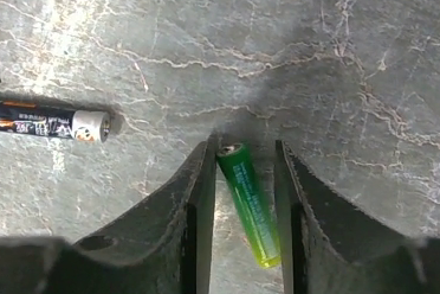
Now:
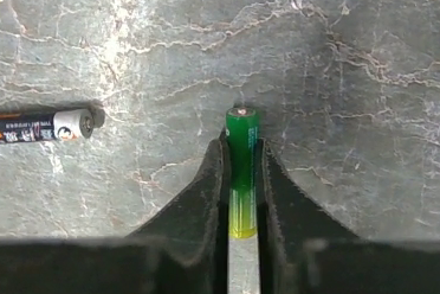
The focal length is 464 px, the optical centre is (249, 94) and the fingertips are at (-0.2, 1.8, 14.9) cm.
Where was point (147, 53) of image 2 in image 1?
[182, 69]
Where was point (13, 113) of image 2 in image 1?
[26, 102]
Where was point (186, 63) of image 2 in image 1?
[219, 86]
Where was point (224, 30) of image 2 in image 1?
[264, 61]
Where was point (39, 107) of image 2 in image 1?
[55, 101]
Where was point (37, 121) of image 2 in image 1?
[54, 117]
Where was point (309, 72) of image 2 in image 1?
[335, 117]
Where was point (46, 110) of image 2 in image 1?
[64, 106]
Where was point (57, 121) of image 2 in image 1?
[76, 120]
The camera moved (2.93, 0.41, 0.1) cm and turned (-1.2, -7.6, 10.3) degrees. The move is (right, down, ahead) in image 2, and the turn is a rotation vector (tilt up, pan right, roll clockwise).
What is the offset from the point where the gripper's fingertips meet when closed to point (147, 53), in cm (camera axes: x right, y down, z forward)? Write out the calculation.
In image 1: (182, 69)
Lens distortion: small
With the camera's turn undone = (182, 69) rotated by (1.2, 7.6, -10.3) degrees = (239, 66)
Disparity in x = 239 - 147 = 92 px
Pixels from centre = 239 - 249 = -10 px
Depth = (focal length * move right - pixels from centre * move ahead) / disparity = (464 * 2.93 - (-10) * 0.1) / 92 = (1359.52 - (-1)) / 92 = 1360.52 / 92 = 14.8 cm
Right of the camera = (x - centre x) * depth / focal length = (147 - 249) * 14.8 / 464 = -3.3 cm
Down from the camera = (y - centre y) * depth / focal length = (53 - 94) * 14.8 / 464 = -1.3 cm
From the fingertips = (right, down, depth) - fingertips = (-3.3, -1.3, 14.8) - (-0.2, 1.8, 14.9) = (-3.1, -3.1, -0.1) cm
If I closed now, would that point be between the fingertips? no
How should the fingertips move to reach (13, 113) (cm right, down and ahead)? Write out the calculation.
In image 1: (26, 102)
Lens distortion: small
With the camera's turn undone = (26, 102) rotated by (1.2, 7.6, -10.3) degrees = (101, 124)
Disparity in x = 101 - 13 = 88 px
Pixels from centre = 101 - 249 = -148 px
Depth = (focal length * move right - pixels from centre * move ahead) / disparity = (464 * 2.93 - (-148) * 0.1) / 88 = (1359.52 - (-14.8)) / 88 = 1374.32 / 88 = 15.6 cm
Right of the camera = (x - centre x) * depth / focal length = (13 - 249) * 15.6 / 464 = -7.9 cm
Down from the camera = (y - centre y) * depth / focal length = (113 - 94) * 15.6 / 464 = 0.6 cm
From the fingertips = (right, down, depth) - fingertips = (-7.9, 0.6, 15.6) - (-0.2, 1.8, 14.9) = (-7.7, -1.2, 0.7) cm
If I closed now, would that point be between the fingertips? no
